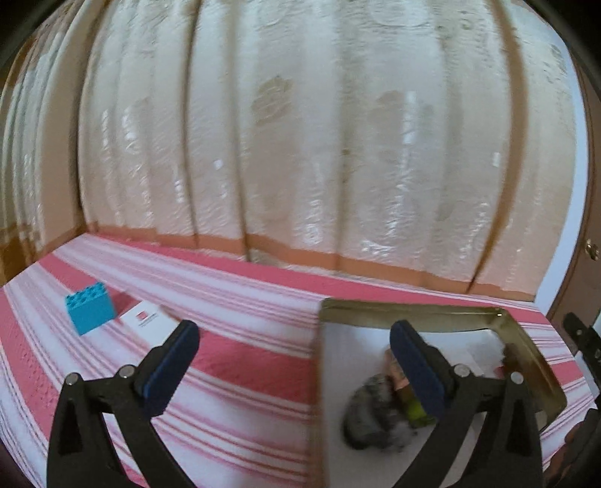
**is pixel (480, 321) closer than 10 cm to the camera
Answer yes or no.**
no

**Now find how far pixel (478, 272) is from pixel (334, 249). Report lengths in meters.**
~0.286 m

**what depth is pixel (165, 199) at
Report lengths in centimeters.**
~35.5 cm

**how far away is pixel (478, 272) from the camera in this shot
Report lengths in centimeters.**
~32.7 cm

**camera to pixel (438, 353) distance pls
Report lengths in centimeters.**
~7.2 cm

